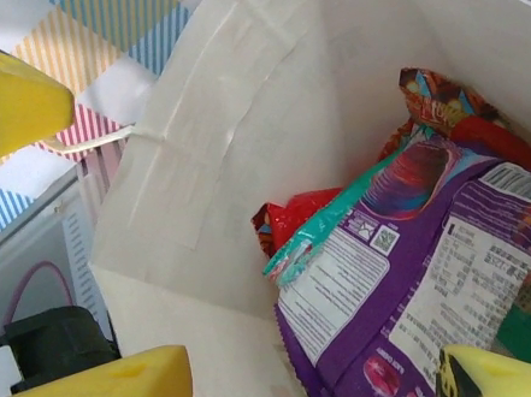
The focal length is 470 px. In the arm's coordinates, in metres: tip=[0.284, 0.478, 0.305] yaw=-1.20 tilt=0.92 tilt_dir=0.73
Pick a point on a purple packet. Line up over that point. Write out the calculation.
Purple packet: at (443, 310)
Where the gripper would land: (428, 374)
Gap right in the picture: about 0.008 m
Gap up in the picture: about 0.024 m
Picture right, in the arm's axes = (cos(yaw), sin(yaw)) = (cos(-1.20), sin(-1.20)) = (0.362, -0.932)
Picture up, in the arm's axes = (-sin(yaw), cos(yaw)) = (0.932, 0.362)
Move = gap right * picture right + gap up * picture up = 0.008 * (0.362, -0.932) + 0.024 * (0.932, 0.362) = (0.025, 0.001) m
Goal = tip + move = (0.284, 0.478) + (0.025, 0.001) = (0.309, 0.479) m
Length of the move = sqrt(0.025^2 + 0.001^2) = 0.025 m
Lined up to begin with (within 0.02 m)? 0.025 >= 0.02, so no
